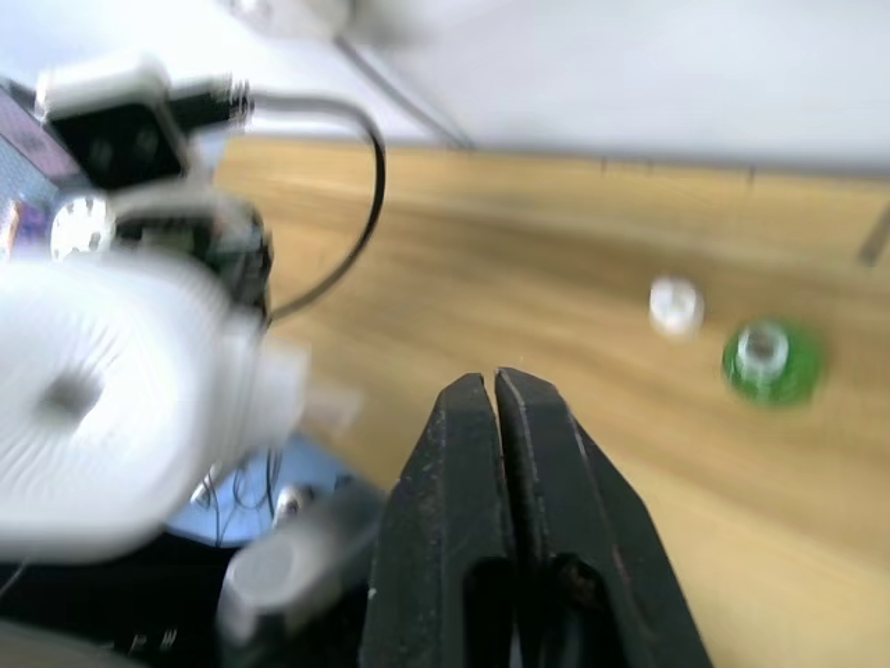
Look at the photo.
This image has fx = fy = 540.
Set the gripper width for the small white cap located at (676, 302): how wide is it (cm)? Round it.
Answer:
3
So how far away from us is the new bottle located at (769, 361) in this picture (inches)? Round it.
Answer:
11
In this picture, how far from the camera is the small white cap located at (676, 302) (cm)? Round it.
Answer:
32
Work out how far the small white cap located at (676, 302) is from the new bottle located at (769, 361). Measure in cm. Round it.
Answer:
6
